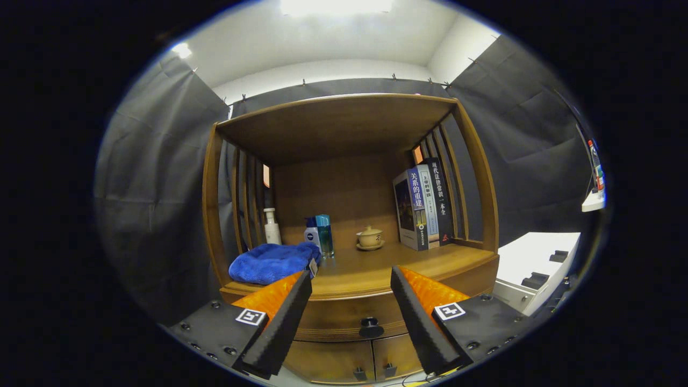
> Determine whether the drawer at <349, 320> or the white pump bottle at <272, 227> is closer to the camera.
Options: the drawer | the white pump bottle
the drawer
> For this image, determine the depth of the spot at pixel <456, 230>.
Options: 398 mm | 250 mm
398 mm
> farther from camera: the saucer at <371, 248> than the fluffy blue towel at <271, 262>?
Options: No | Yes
Yes
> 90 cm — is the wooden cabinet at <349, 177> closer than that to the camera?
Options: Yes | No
Yes
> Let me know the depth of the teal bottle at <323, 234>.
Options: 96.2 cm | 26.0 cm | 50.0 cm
50.0 cm
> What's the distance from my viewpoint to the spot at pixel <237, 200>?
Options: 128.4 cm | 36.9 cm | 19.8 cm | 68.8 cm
36.9 cm
